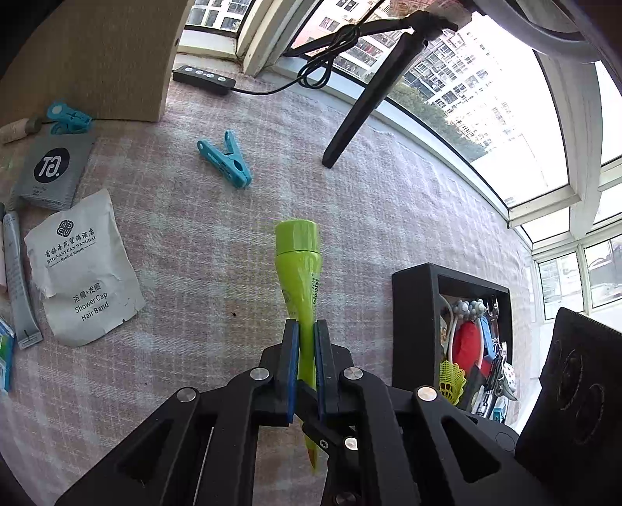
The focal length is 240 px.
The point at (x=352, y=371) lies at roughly 3.1 in from the camera.
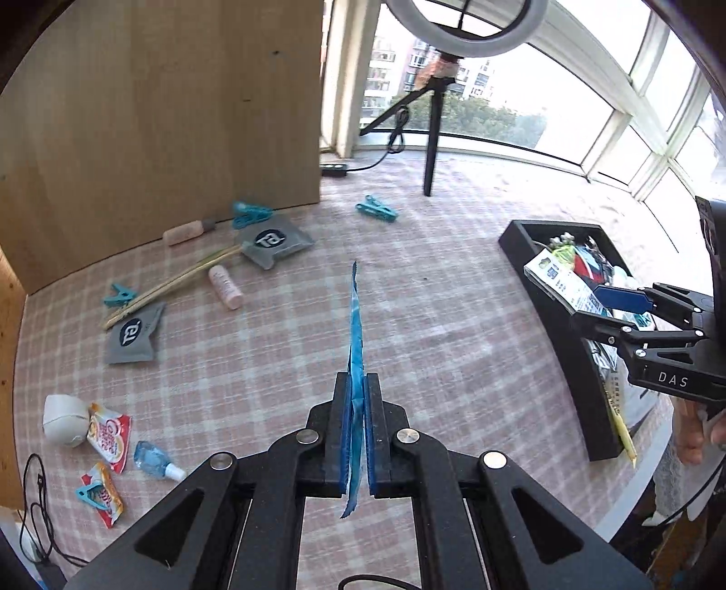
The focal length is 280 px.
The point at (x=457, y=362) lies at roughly 10.7 in from the camera.
